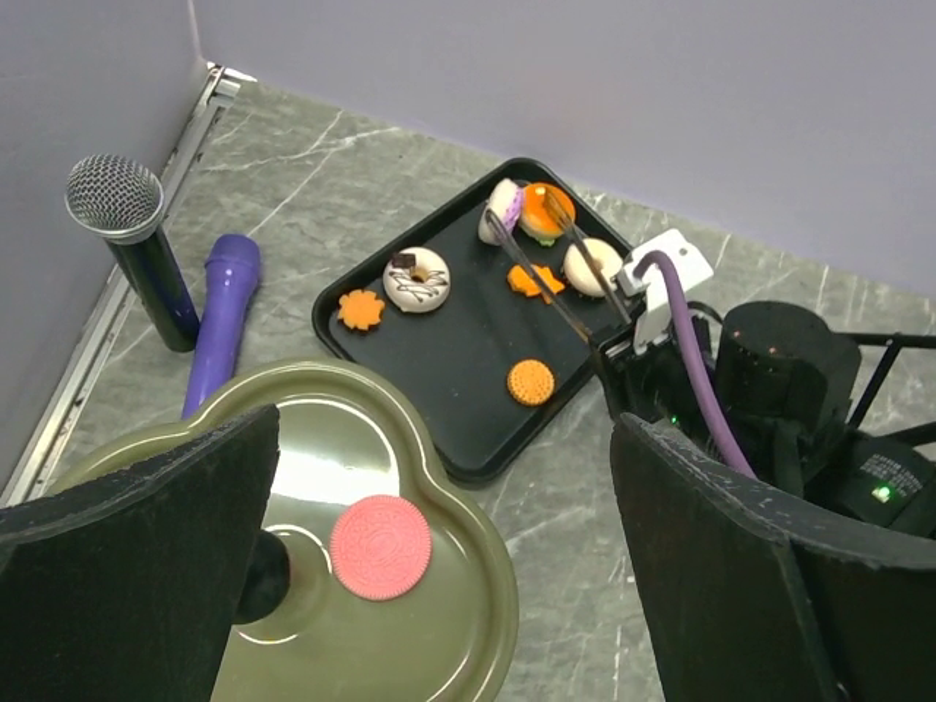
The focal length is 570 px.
Input: Please check if the white donut seen at (417,288)'s width goes beyond 3 cm. Return a boolean.
Output: true
Input: Which one is less deep in the scene, the black tray or the microphone seen at (114,198)?
Output: the microphone
